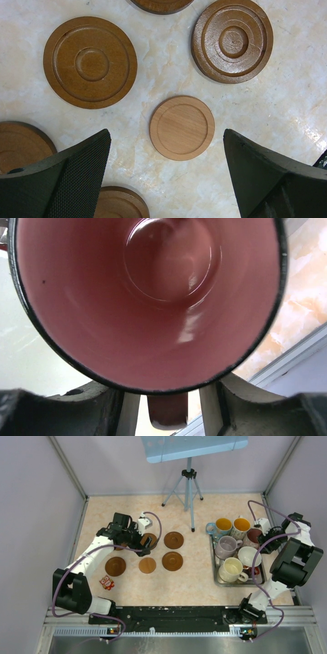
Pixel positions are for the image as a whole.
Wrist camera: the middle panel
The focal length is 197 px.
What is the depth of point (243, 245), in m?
0.078
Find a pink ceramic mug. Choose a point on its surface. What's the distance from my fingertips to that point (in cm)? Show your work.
Where the fingertips would meet: at (169, 355), depth ≈ 14.9 cm
Pink ceramic mug: at (151, 299), depth ≈ 12.5 cm
Forward = object depth - fingertip depth = 12.5 - 14.9 = -2.4 cm
Right of the fingertips ≈ -1.1 cm
Down from the fingertips ≈ -3.8 cm
Total distance = √(forward² + right² + down²) = √((-2.4)² + (-1.1)² + (-3.8)²) = 4.6 cm
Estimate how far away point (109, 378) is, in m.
0.073
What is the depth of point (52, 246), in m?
0.070
